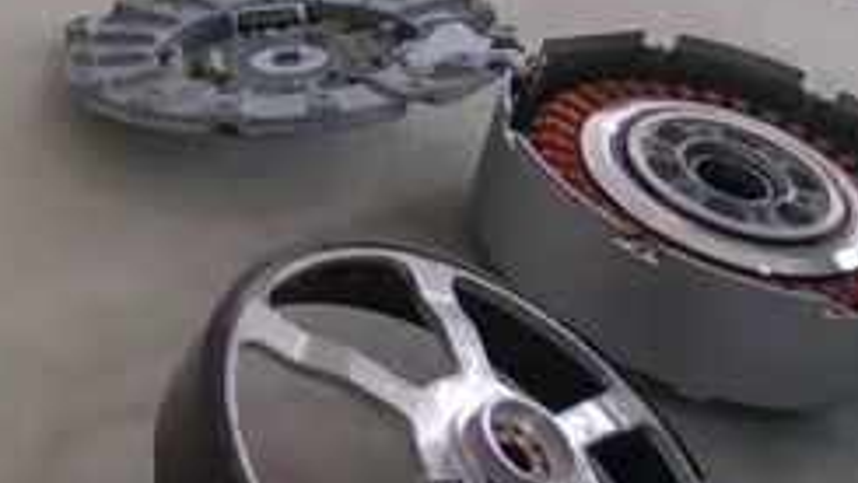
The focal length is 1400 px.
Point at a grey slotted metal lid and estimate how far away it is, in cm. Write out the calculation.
Pixel: (316, 50)
Edge pixels: (67, 63), (511, 39)
Size in the image = √((511 - 67)² + (63 - 39)²) = 445 px
Real size ≈ 8.6 cm
Distance from the camera = focal length × real size / size in the image = 1400 × 8.6 / 445 = 27.1 cm
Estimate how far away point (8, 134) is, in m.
0.26
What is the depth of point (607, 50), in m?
0.29
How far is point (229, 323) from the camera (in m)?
0.17
